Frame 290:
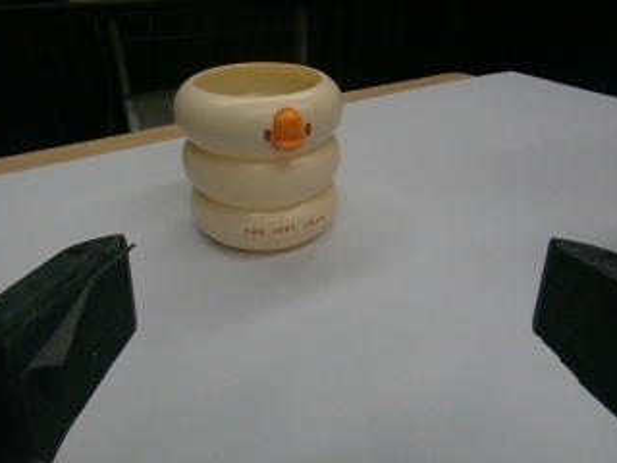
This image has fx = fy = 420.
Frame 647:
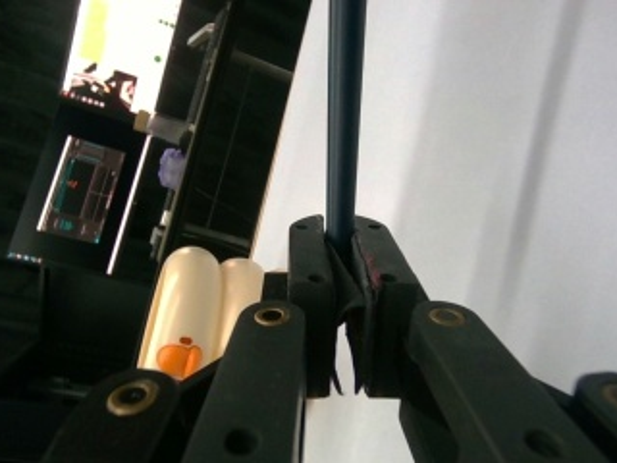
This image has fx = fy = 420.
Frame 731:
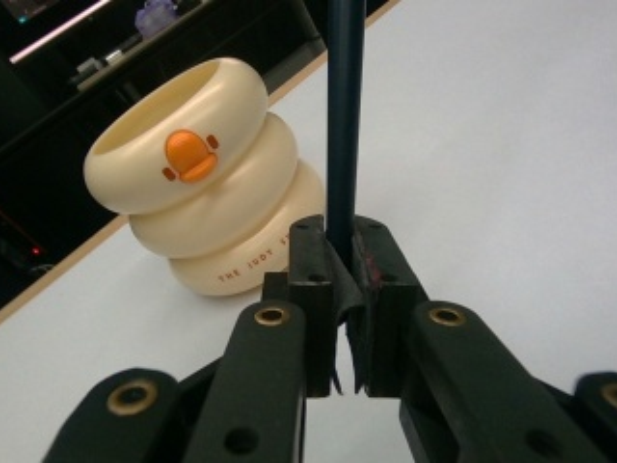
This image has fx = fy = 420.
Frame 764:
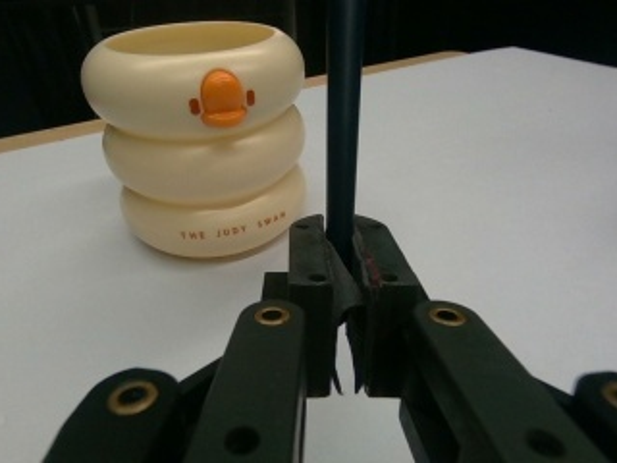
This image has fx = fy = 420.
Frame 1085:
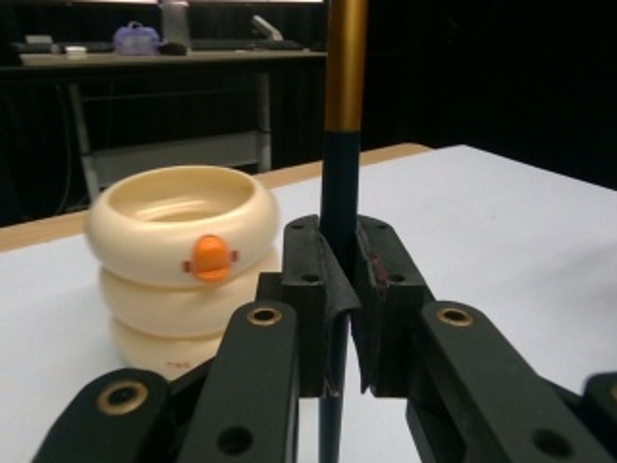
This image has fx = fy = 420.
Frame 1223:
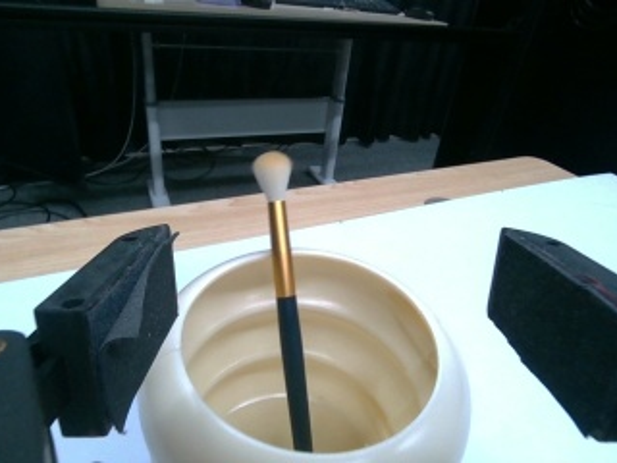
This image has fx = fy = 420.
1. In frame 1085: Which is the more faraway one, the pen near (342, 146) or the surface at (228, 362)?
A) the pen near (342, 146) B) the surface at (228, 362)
A) the pen near (342, 146)
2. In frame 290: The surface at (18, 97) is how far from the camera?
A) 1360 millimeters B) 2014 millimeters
A) 1360 millimeters
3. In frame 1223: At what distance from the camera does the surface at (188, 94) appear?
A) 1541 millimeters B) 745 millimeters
A) 1541 millimeters
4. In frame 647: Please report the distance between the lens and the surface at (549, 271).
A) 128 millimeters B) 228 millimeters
A) 128 millimeters
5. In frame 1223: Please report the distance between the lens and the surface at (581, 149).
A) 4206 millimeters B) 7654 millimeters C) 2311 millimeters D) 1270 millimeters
D) 1270 millimeters
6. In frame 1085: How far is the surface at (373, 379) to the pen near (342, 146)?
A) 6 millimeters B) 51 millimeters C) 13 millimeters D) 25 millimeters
B) 51 millimeters
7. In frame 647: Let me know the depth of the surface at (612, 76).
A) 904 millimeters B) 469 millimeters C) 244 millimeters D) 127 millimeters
D) 127 millimeters
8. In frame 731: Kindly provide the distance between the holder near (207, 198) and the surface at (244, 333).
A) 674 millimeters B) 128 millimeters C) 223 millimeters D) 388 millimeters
B) 128 millimeters
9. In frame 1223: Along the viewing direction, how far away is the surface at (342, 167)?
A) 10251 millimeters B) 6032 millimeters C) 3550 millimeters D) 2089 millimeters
D) 2089 millimeters
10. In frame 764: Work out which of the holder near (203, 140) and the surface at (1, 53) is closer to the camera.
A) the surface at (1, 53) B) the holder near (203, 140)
B) the holder near (203, 140)
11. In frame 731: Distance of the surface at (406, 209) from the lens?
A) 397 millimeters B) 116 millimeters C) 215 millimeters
C) 215 millimeters
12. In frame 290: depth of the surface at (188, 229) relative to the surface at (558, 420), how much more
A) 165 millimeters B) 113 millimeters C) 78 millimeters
B) 113 millimeters
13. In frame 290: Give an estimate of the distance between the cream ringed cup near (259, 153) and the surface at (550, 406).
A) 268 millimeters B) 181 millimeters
B) 181 millimeters
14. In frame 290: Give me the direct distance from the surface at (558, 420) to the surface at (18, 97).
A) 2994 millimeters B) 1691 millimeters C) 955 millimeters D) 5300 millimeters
B) 1691 millimeters
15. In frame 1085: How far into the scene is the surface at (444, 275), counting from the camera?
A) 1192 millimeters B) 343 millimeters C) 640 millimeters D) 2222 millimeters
B) 343 millimeters
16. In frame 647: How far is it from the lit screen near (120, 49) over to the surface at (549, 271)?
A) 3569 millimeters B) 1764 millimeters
B) 1764 millimeters
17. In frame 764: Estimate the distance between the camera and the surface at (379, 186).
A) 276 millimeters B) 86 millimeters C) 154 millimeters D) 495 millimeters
A) 276 millimeters
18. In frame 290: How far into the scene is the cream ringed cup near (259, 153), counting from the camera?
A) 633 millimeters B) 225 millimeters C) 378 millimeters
B) 225 millimeters
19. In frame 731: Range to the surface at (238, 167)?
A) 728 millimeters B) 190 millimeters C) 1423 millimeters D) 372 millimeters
B) 190 millimeters
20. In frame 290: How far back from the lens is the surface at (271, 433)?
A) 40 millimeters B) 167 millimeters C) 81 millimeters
B) 167 millimeters
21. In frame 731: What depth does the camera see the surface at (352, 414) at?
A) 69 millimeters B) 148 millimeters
B) 148 millimeters
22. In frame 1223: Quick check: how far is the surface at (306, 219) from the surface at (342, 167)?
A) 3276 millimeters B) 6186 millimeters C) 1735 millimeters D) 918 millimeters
C) 1735 millimeters
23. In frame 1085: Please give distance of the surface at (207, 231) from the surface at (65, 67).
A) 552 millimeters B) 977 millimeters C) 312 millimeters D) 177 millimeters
B) 977 millimeters
